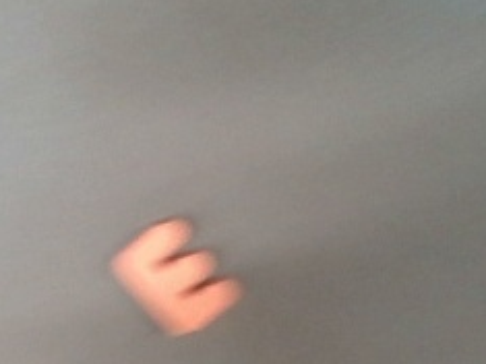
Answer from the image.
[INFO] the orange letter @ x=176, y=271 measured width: 3 cm
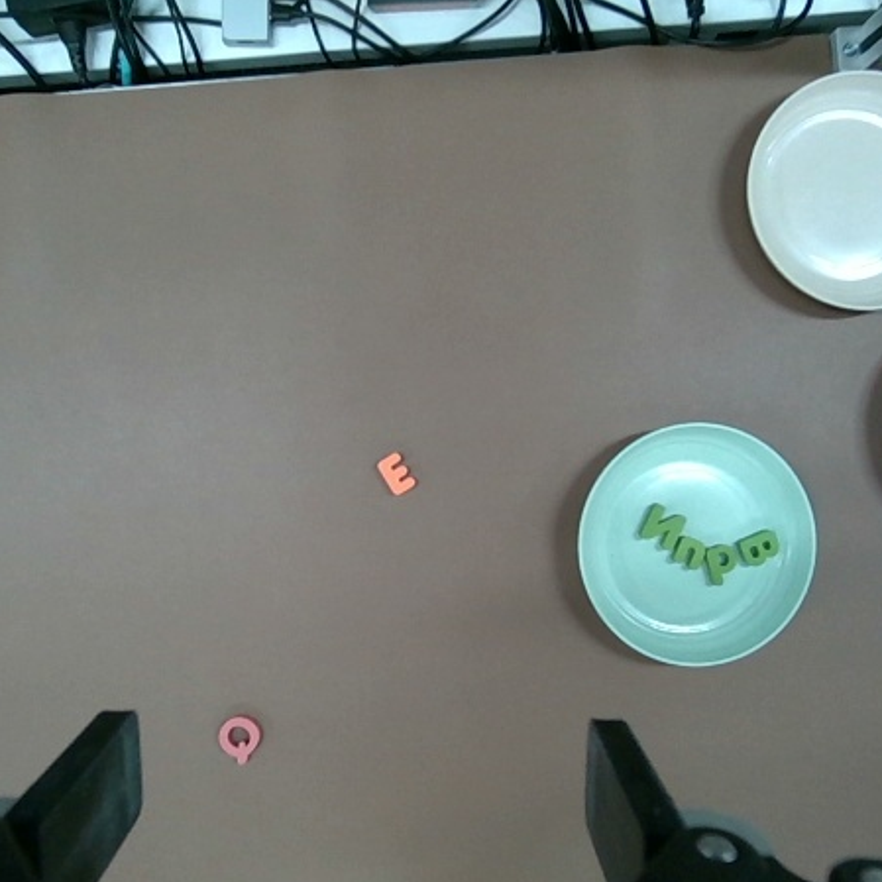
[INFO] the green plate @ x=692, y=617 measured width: 20 cm
